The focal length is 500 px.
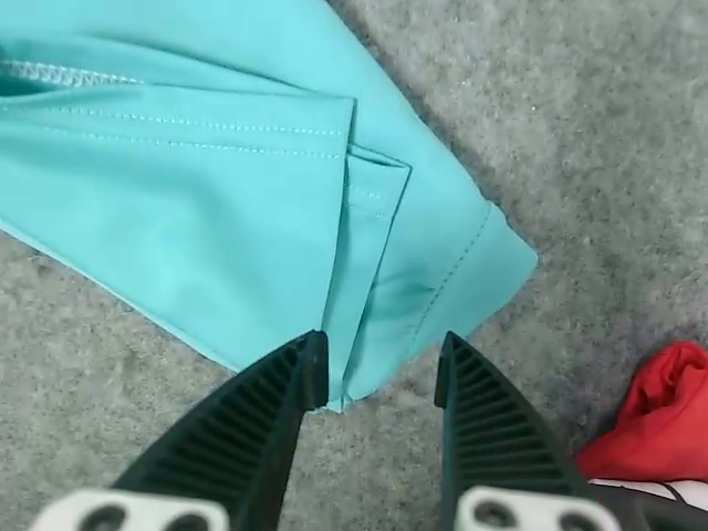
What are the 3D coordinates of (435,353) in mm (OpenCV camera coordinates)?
(29, 35, 201)

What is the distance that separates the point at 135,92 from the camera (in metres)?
0.164

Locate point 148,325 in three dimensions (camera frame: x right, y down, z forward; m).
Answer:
(-0.079, 0.022, 0.184)

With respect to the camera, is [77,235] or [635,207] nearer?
[77,235]

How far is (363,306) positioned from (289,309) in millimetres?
28

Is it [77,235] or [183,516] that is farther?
[77,235]

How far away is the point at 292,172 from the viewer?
0.173 m

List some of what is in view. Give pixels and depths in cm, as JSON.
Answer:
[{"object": "red shirt", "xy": [653, 416], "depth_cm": 19.3}, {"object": "teal shirt", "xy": [221, 188], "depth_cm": 17.3}]

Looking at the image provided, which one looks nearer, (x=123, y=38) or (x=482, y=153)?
(x=123, y=38)

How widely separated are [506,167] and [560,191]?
0.079ft

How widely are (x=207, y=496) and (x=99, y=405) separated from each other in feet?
0.439

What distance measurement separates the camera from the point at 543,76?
0.180 m

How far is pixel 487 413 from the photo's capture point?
0.326 ft

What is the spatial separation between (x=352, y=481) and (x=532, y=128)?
159 mm

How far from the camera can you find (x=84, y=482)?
19.5 centimetres

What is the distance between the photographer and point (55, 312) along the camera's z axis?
0.178 meters

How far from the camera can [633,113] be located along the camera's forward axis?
0.188 meters

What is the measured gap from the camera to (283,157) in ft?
0.565
